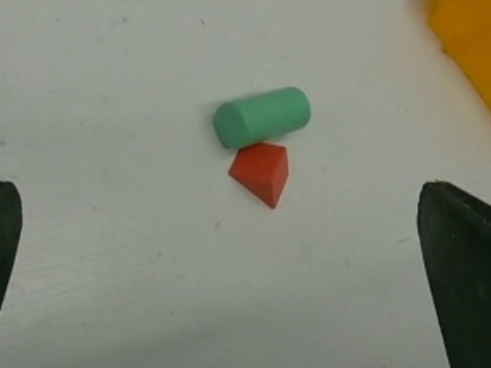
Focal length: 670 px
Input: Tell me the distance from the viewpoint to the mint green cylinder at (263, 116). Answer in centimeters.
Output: Its depth is about 40.8 cm.
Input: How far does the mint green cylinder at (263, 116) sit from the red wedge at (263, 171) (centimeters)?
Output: Around 3.4 cm, point to point.
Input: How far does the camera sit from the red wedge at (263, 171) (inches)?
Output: It's 16.2 in away.
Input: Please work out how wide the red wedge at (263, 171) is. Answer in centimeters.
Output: I'd say 3.4 cm.
